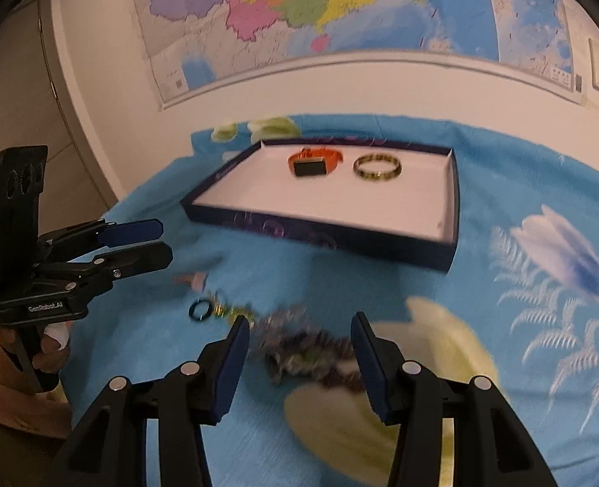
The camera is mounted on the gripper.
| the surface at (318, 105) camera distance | 40.1 centimeters |
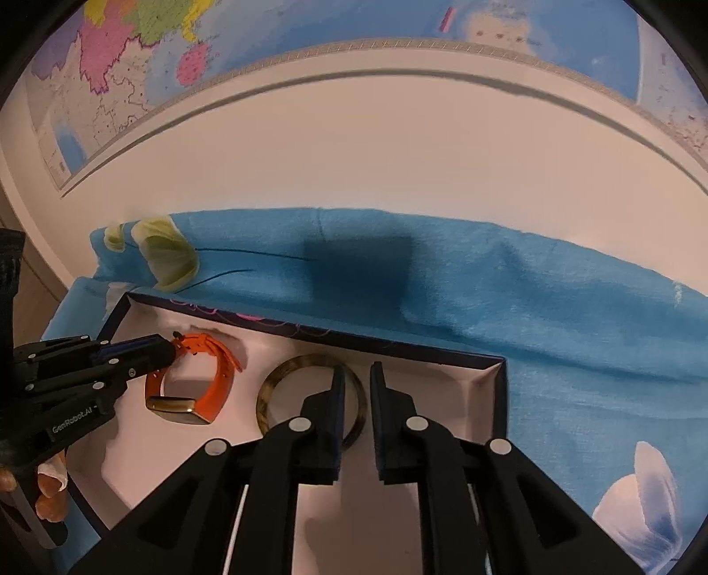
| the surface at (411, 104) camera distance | 11.4 centimeters |
